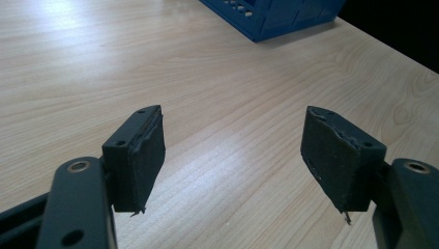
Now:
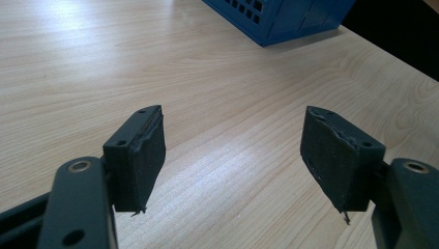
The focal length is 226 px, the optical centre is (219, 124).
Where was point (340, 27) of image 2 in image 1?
[336, 19]
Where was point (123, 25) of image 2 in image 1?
[109, 24]
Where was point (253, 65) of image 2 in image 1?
[245, 62]
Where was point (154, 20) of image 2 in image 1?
[142, 17]
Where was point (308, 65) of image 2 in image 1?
[302, 61]
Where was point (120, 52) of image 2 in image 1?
[105, 53]
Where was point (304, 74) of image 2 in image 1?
[299, 69]
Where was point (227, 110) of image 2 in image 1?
[217, 111]
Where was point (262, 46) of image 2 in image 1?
[254, 41]
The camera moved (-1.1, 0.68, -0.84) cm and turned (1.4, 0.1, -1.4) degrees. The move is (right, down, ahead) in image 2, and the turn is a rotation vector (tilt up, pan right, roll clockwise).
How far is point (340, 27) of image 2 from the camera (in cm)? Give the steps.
In image 1: (336, 19)
Lens distortion: small
With the camera's turn undone = (336, 19) rotated by (-1.4, -0.1, 1.4) degrees = (337, 29)
Parallax in x = 337 - 340 = -3 px, too small to triangulate
Depth by eye ~ 48.3 cm
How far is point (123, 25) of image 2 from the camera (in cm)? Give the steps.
In image 1: (109, 24)
Lens distortion: small
With the camera's turn undone = (109, 24) rotated by (-1.4, -0.1, 1.4) degrees = (112, 28)
Parallax in x = 112 - 123 = -11 px
Pixels from centre = 112 - 219 = -107 px
Depth = (focal length * move right - pixels from centre * move ahead) / parallax = (226 * (-1.1) - (-107) * (-0.84)) / (-11) = (-248.6 - 89.88) / (-11) = -338.48 / (-11) = 30.8 cm
